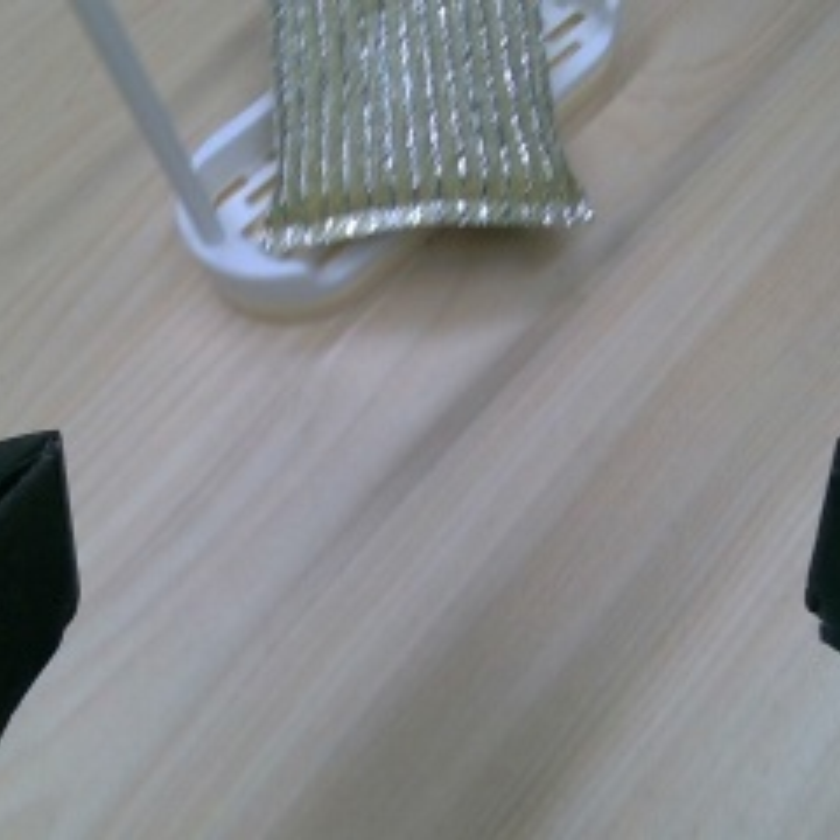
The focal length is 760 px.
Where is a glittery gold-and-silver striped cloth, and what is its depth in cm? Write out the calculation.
Pixel: (414, 113)
Endpoints: (278, 126), (554, 126)
Size in the image = 554 − 278 = 276 px
True size ≈ 8.4 cm
Distance = focal length × true size / size in the image = 760 × 8.4 / 276 = 23.1 cm
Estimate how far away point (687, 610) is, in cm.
19.1
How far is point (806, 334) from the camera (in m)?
0.212
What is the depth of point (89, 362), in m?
0.248
